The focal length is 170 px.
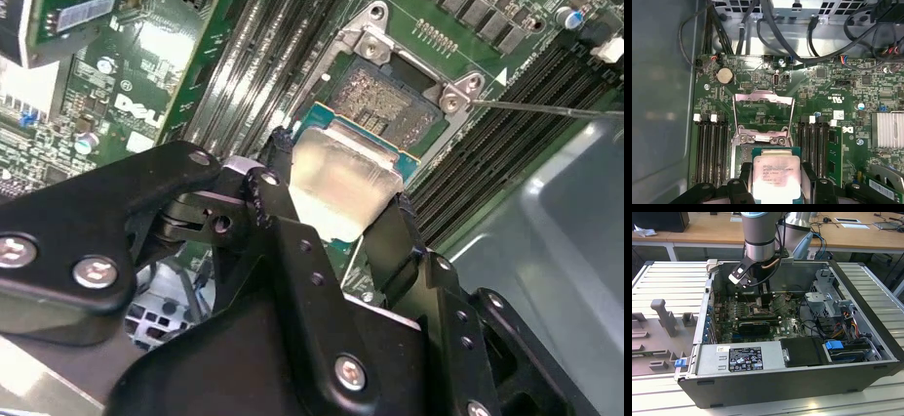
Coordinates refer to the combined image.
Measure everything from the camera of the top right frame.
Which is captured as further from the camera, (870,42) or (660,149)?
(870,42)

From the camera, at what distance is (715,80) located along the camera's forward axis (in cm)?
21.8

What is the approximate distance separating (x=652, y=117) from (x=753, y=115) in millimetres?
107

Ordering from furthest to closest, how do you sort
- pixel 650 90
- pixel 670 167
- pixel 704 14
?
pixel 704 14 → pixel 670 167 → pixel 650 90

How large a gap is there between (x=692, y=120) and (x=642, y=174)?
85 mm

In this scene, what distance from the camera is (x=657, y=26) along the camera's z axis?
5.78 inches

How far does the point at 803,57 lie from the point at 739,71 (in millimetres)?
89

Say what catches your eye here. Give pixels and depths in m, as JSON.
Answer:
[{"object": "cpu cover", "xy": [764, 99], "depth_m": 0.213}]

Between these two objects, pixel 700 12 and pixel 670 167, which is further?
pixel 700 12

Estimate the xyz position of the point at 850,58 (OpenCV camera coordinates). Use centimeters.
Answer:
(10.9, -6.0, 21.9)

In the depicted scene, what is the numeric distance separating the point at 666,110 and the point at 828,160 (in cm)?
18.3

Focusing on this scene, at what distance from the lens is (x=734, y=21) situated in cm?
24.3

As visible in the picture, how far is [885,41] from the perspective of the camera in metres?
0.222

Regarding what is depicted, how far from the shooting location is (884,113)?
204mm

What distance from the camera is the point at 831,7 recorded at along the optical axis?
21.5 cm

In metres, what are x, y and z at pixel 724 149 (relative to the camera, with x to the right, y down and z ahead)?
(-0.052, 0.057, 0.207)

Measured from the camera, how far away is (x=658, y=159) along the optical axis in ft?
0.512

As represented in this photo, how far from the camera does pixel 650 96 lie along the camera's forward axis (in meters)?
0.141
